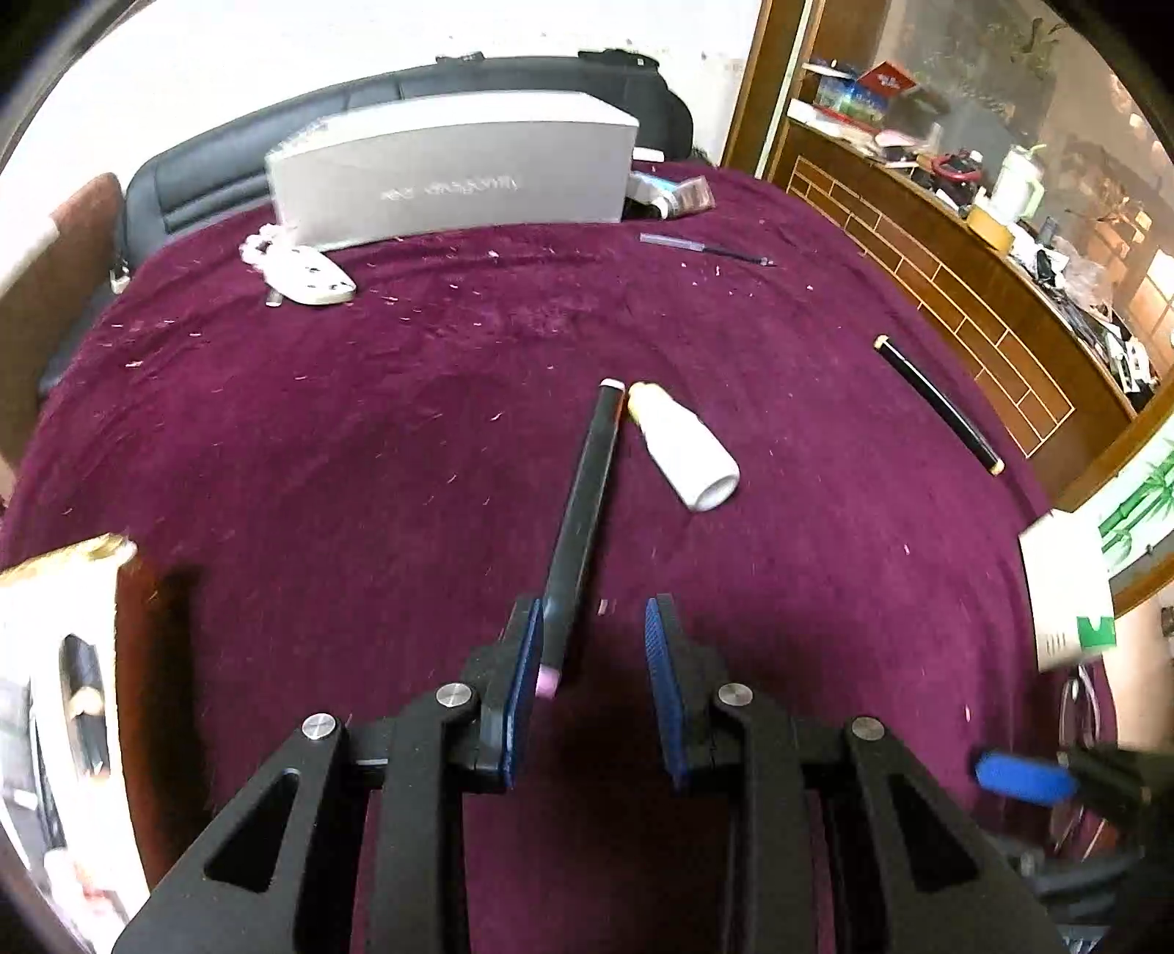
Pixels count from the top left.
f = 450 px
Input: Suppose the white bottle at 687,452 leans over sideways onto the white plug. Which side of the white bottle at 687,452 should be propped, left or right, camera's view?
Output: Left
Input: After flipping this image so top swaps with bottom, is the white plug on the left or right?
Output: Left
Input: Suppose the purple cloth at 367,441 moved straight down the image without any sideways drift. Would it end up in the right half of the frame?
Output: No
